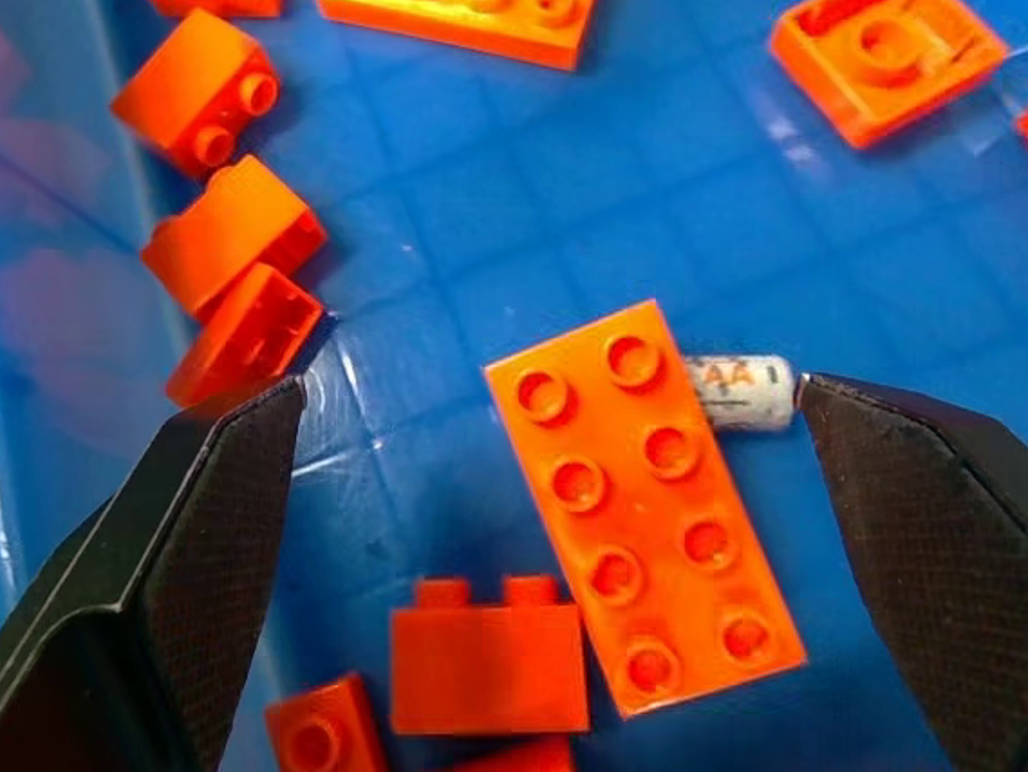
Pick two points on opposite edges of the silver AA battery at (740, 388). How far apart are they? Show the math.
Physical size ≈ 1.3 cm
Opposite edges: (740, 357), (740, 429)
Size in pixels = 429 - 357 = 72 px
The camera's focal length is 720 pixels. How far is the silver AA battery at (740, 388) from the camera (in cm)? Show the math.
Depth = focal length × physical size / size in pixels = 720 × 1.3 / 72 = 13.0 cm
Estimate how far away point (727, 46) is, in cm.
15.6
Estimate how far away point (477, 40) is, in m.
0.157
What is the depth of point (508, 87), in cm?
15.8
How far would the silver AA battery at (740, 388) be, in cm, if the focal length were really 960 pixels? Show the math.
Depth = focal length × physical size / size in pixels = 960 × 1.3 / 72 = 17.3 cm
